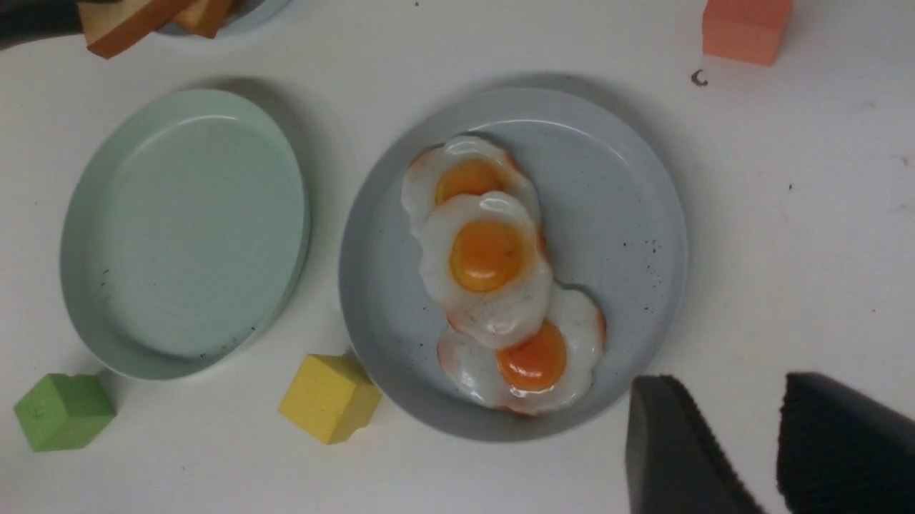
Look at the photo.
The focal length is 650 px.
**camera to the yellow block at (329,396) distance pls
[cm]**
About 33.4 cm.

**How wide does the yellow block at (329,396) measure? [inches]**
It measures about 1.9 in.

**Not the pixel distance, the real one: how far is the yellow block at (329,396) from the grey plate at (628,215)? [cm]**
My estimate is 17.9 cm.

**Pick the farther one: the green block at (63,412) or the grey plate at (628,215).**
I'd go with the green block.

